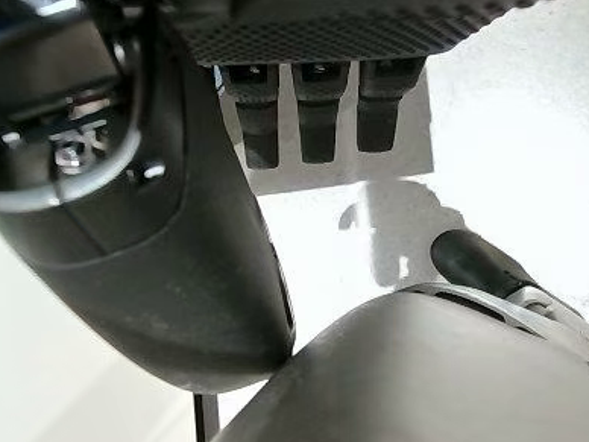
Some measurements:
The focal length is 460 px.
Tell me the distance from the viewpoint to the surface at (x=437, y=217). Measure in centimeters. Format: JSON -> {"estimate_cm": 58.6}
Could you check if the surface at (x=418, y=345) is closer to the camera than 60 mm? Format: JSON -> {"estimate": false}
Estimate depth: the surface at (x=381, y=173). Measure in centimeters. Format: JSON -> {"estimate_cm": 61.4}
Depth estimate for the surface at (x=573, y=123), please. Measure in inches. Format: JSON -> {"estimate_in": 21.9}
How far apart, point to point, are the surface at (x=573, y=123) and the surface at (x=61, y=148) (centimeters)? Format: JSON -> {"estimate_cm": 62.1}
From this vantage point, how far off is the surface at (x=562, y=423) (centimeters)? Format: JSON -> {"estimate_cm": 8.1}
